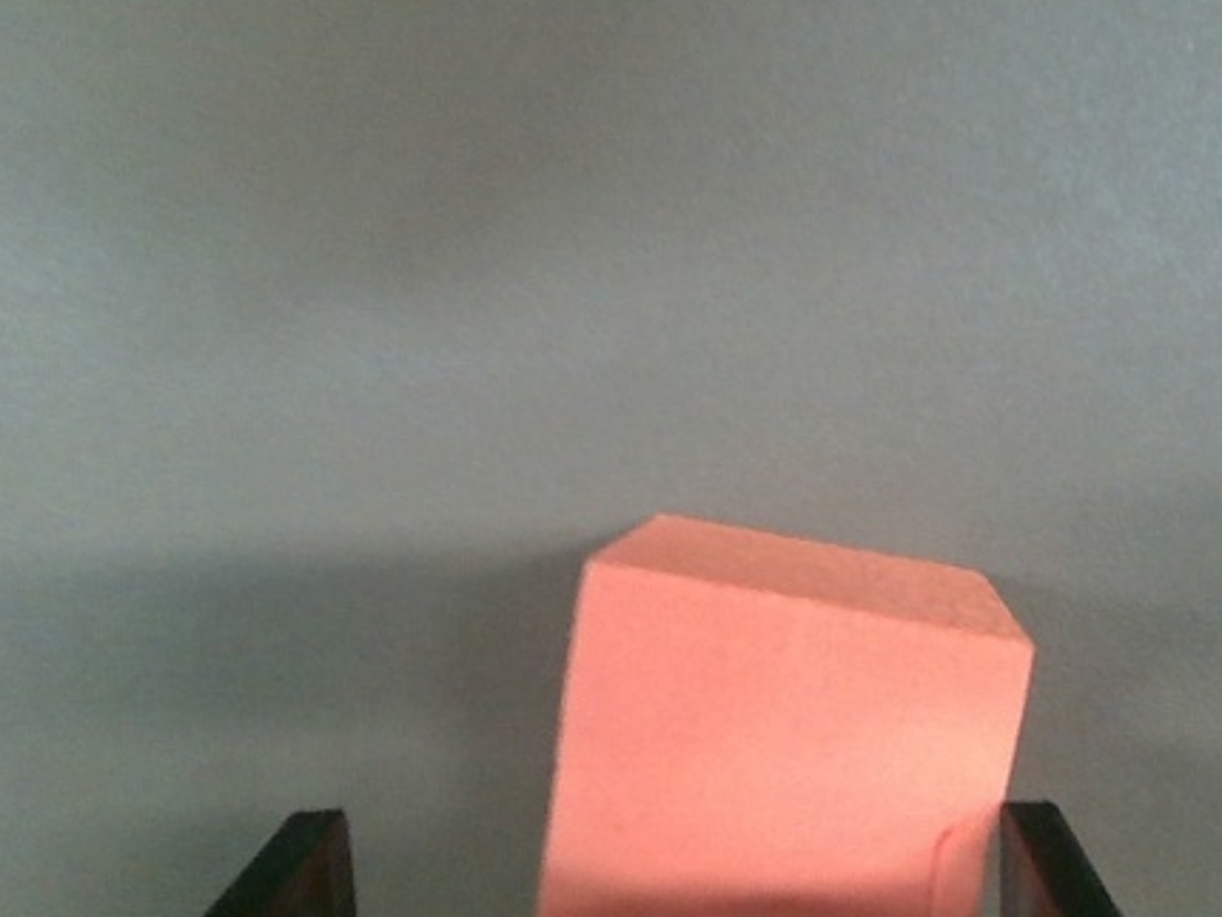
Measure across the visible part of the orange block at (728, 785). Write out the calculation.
Actual size ≈ 5.8 cm
Opposite edges: (559, 751), (986, 839)
Size in the image = sqrt((986 - 559)^2 + (839 - 751)^2) = 436 px
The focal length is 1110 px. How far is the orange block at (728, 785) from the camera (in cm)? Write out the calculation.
Depth = focal length * actual size / size in the image = 1110 * 5.8 / 436 = 14.8 cm
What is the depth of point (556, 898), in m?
0.15
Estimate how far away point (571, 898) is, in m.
0.15
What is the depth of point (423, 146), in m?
0.20
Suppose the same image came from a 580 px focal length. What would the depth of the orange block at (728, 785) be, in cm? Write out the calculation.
Depth = focal length * actual size / size in the image = 580 * 5.8 / 436 = 7.7 cm
